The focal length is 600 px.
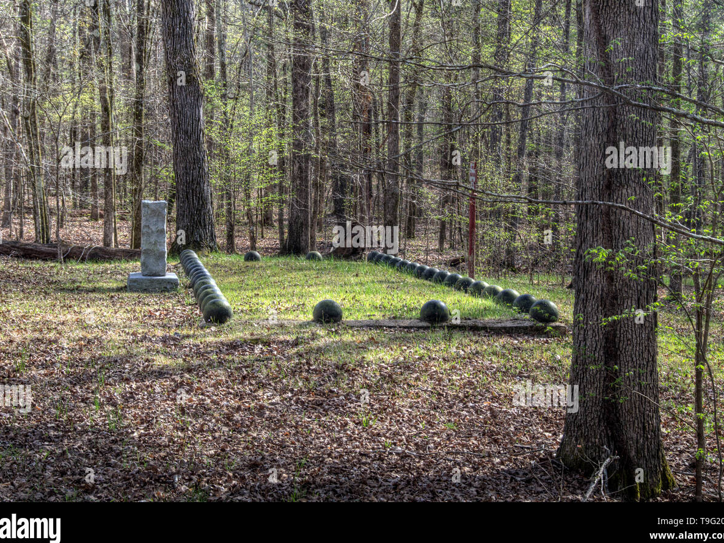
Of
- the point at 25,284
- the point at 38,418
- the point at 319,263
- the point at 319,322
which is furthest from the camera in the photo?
the point at 319,263

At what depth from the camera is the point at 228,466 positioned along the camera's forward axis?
15.7ft

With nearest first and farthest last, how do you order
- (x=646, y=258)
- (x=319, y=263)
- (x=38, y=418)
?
(x=646, y=258), (x=38, y=418), (x=319, y=263)

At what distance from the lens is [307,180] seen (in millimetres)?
18329

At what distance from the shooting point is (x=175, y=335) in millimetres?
8155

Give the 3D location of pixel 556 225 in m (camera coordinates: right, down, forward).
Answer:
(4.05, -0.97, 12.51)

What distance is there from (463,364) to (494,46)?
9.97 metres

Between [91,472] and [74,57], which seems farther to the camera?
[74,57]

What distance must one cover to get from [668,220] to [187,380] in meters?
4.91

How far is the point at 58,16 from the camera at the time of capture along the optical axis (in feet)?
54.2

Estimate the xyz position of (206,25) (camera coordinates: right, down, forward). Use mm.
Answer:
(-5338, -8437, 20610)

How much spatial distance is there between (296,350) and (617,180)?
4.54 metres

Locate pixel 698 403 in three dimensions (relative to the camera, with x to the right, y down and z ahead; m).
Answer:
(2.49, 0.98, 4.46)

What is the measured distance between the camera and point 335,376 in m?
6.97

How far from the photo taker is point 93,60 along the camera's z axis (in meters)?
17.7

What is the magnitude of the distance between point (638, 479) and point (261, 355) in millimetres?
4438

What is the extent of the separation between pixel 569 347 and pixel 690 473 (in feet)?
11.9

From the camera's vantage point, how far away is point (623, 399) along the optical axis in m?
4.65

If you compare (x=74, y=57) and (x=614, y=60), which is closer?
(x=614, y=60)

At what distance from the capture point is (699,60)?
15.9ft

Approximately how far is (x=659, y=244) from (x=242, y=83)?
65.1 feet

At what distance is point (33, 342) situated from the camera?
24.3 ft

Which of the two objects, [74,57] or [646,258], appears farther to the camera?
[74,57]
